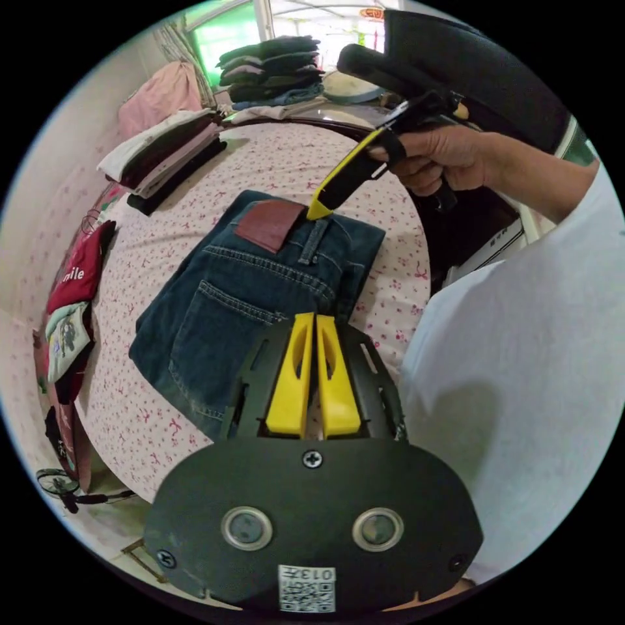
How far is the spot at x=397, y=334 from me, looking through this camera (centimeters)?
about 28.4 centimeters
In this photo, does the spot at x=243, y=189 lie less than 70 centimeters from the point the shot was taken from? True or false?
true
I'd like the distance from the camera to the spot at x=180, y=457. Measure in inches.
about 9.4 inches
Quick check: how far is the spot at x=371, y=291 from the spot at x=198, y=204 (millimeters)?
about 519 millimeters
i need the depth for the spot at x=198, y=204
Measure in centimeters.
about 40.0 centimeters
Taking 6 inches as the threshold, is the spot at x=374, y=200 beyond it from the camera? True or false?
true
